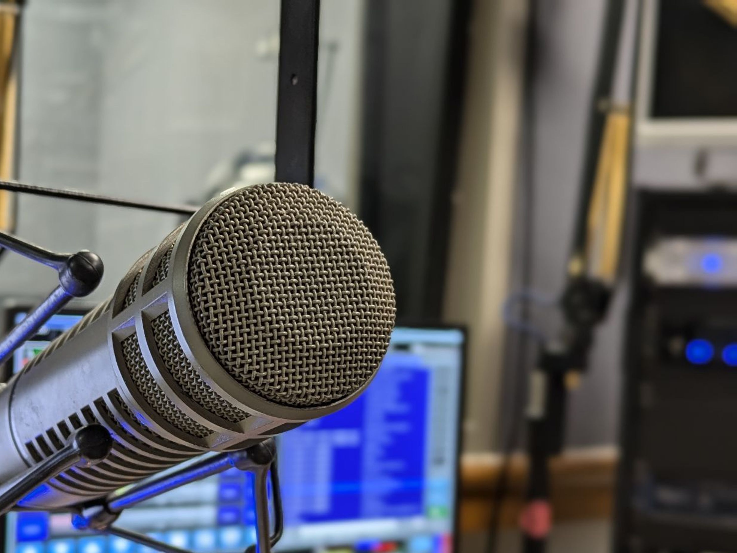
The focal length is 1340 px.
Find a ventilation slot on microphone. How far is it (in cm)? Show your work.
Position in the image: (190, 373)
Edges: (152, 320), (229, 422)
Size in the image = sqrt((229 - 152)**2 + (422 - 320)**2) = 128 px
Physical size ~ 2.9 cm
Distance from the camera = focal length * physical size / size in the image = 1340 * 2.9 / 128 = 30.4 cm
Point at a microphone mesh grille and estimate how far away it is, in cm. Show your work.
Position in the image: (292, 294)
Edges: (234, 193), (347, 396)
Size in the image = sqrt((347 - 234)**2 + (396 - 193)**2) = 232 px
Physical size ~ 5.2 cm
Distance from the camera = focal length * physical size / size in the image = 1340 * 5.2 / 232 = 30.0 cm
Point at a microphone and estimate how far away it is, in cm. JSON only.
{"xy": [202, 344], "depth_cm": 29.1}
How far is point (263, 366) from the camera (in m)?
0.292
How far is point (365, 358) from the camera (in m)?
0.308
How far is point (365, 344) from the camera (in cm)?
30.6
